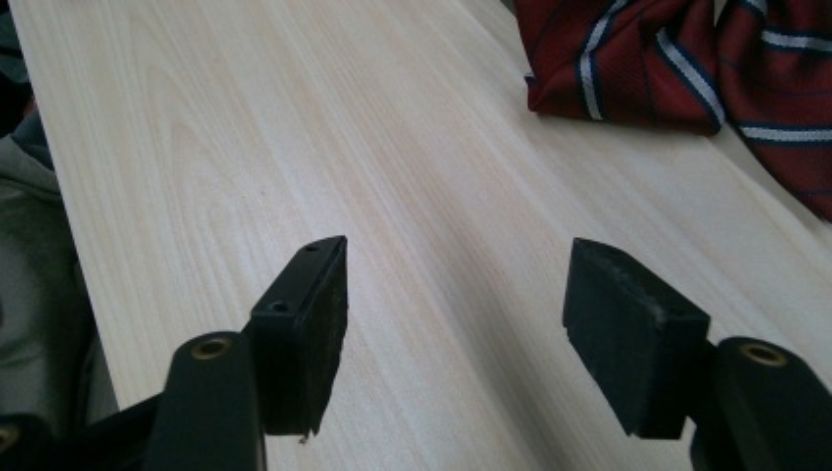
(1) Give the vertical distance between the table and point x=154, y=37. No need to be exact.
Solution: about 0 inches
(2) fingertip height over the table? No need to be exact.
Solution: about 2 inches
